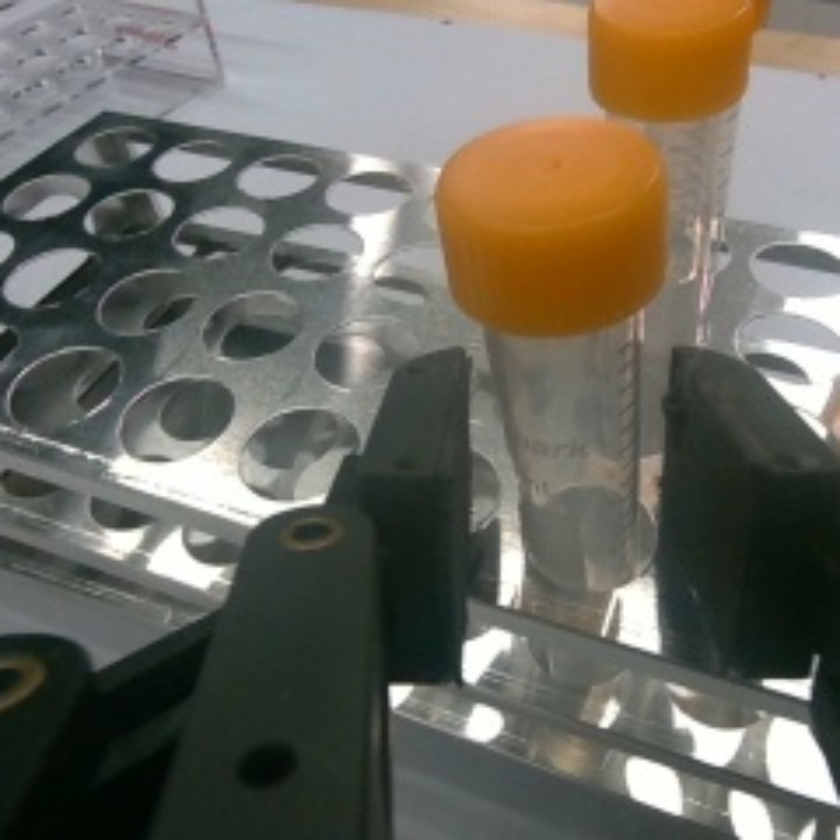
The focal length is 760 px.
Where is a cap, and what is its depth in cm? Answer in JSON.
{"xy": [666, 43], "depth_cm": 8.9}
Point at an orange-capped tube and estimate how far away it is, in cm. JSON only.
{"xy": [554, 187], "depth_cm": 6.0}
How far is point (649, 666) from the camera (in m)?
0.09
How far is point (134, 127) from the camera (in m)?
0.19
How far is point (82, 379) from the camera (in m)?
0.14
